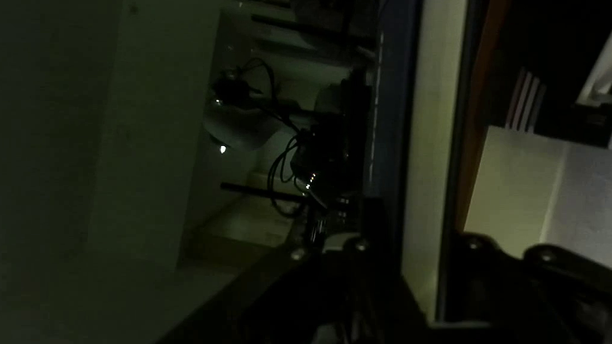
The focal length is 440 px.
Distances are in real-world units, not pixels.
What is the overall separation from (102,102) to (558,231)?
4413 millimetres

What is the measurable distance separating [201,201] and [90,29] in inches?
72.29

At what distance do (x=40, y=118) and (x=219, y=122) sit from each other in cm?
207.4

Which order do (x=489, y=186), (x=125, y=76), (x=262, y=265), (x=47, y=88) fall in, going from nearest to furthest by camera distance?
(x=262, y=265)
(x=489, y=186)
(x=47, y=88)
(x=125, y=76)

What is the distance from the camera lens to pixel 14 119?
10.531 feet

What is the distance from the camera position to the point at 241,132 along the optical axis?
218.0cm

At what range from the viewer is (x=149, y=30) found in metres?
4.15

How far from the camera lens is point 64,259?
3.97m

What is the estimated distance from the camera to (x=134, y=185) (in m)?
4.20

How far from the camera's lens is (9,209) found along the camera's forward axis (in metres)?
3.30

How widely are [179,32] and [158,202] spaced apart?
1.61 m

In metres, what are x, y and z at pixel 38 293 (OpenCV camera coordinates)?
(-2.061, 0.940, 3.438)

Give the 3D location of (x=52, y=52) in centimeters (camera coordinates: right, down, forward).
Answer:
(-194.0, -91.3, 346.4)

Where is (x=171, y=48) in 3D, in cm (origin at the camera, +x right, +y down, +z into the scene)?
(-124.2, -115.1, 415.6)

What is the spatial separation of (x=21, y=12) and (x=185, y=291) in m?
2.50

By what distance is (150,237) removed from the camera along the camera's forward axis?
4229 millimetres

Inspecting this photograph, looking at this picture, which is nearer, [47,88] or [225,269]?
[47,88]

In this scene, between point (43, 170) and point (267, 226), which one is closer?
point (43, 170)

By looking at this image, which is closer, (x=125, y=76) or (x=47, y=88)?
(x=47, y=88)

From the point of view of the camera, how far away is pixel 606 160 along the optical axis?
0.22 meters

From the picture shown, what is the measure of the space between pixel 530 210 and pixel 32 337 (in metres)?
3.50

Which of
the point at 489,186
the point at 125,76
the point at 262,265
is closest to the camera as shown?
the point at 262,265

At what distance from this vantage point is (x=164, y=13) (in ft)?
13.61
